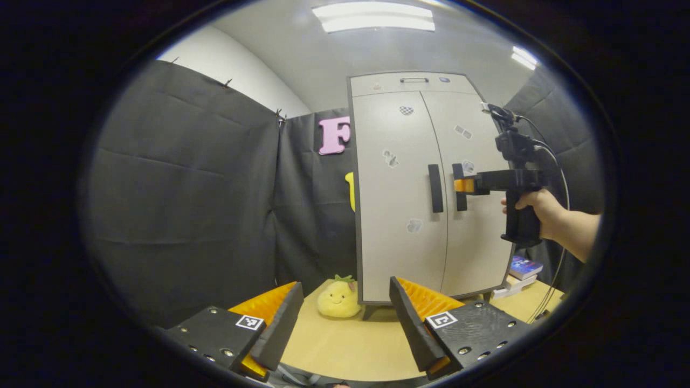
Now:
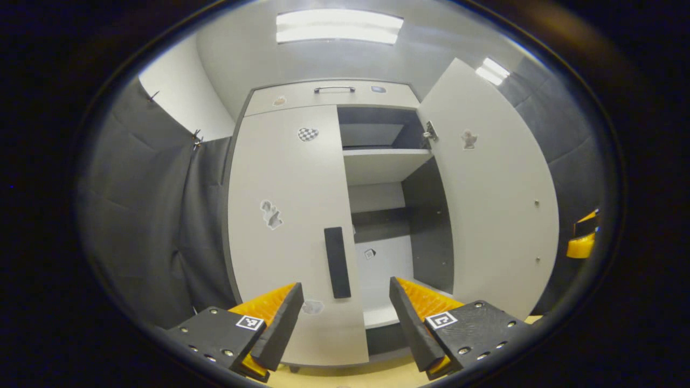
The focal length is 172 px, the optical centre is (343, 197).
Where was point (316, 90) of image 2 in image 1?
[401, 80]
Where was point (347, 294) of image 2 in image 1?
[440, 209]
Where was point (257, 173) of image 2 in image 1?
[377, 135]
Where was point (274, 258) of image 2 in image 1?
[393, 188]
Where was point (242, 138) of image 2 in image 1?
[357, 112]
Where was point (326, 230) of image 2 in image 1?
[429, 168]
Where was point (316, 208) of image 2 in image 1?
[420, 156]
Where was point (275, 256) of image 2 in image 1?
[393, 186]
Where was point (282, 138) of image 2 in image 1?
[389, 113]
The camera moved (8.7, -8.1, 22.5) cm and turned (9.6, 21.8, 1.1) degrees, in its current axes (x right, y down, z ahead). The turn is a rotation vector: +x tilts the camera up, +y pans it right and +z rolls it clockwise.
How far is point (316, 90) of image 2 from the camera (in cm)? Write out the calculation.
Same point in image 1: (401, 80)
Lens distortion: too large to triangulate
Estimated depth ~ 42.9 cm
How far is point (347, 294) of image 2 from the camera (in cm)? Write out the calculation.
Same point in image 1: (440, 209)
Lens distortion: too large to triangulate
Estimated depth ~ 26.2 cm
